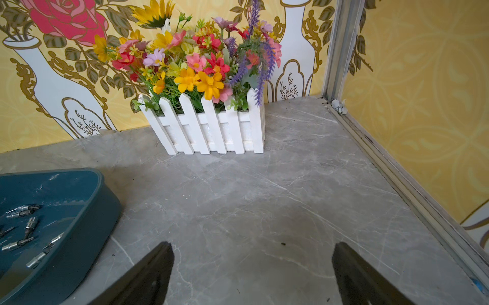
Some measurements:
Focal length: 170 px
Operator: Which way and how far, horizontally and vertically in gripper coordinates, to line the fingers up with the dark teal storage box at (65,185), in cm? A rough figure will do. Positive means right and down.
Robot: (-31, 9)
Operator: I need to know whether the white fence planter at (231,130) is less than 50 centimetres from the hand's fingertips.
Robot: Yes
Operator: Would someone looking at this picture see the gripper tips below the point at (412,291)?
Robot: No
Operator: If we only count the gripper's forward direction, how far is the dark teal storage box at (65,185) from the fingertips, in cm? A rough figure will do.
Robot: 17
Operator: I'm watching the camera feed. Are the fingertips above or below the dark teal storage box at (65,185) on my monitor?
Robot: Below
